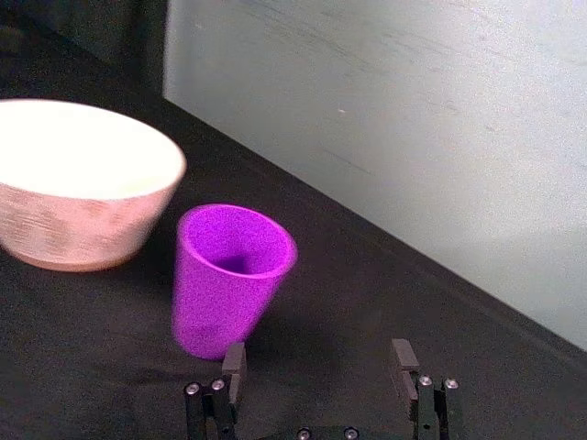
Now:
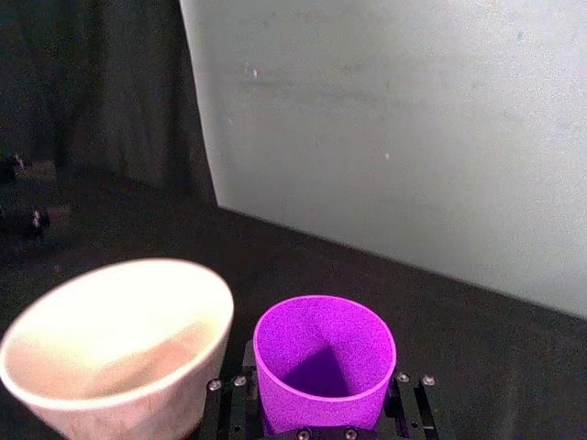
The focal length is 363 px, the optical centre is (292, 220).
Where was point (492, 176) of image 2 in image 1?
[420, 155]
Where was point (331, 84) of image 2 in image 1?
[310, 23]
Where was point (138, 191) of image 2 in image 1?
[84, 60]
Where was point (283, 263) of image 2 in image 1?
[223, 166]
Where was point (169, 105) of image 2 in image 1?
out of view
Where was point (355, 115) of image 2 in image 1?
[323, 61]
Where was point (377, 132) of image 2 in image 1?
[338, 84]
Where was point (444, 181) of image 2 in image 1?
[381, 147]
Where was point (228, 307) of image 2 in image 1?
[175, 167]
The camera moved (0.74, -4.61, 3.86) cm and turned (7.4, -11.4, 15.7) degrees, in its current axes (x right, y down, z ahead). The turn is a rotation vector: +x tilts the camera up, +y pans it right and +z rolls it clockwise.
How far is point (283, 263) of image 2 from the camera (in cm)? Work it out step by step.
In image 1: (223, 166)
Lens distortion: small
With the camera's turn undone = (223, 166) rotated by (-7.4, 11.4, -15.7) degrees = (290, 224)
Shift in y = 224 − 263 = -39 px
Pixels from centre = 224 − 220 = 4 px
Depth = (focal length × move down − pixels from centre × move ahead) ÷ shift = (363 × (-4.61) − 4 × 3.86) ÷ (-39) = (-1673.43 − 15.44) ÷ (-39) = -1688.87 ÷ (-39) = 43.3 cm
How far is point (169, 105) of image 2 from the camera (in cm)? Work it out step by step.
In image 1: out of view, so can't triangulate
Depth ≈ 84.2 cm
